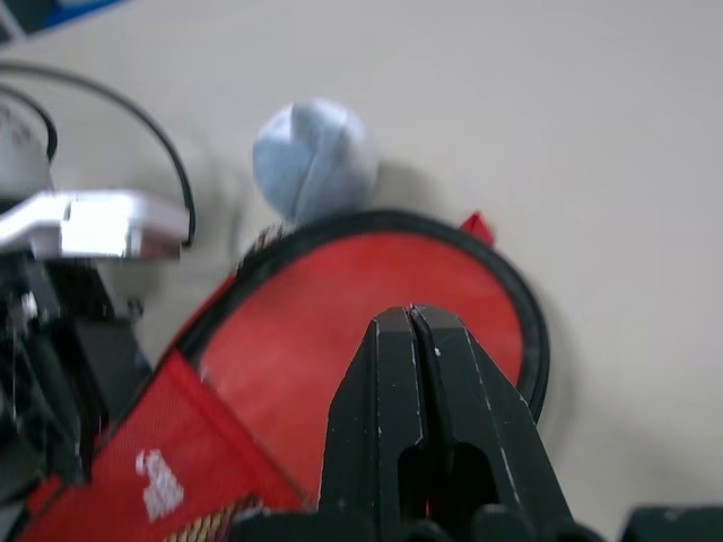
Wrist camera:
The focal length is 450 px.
**Which of the two, the point at (538, 300) or the point at (174, 516), is further from the camera?**
The point at (538, 300).

**How much distance separates the camera from the point at (290, 368)? Answer in inches.**
Roughly 8.4 inches.

**Would you say the point at (67, 250) sits under 3 inches away from the camera? Yes or no?**
No.

**What depth would a depth sensor at the camera report for the point at (498, 272)? Answer in inches.**
Roughly 9.0 inches.

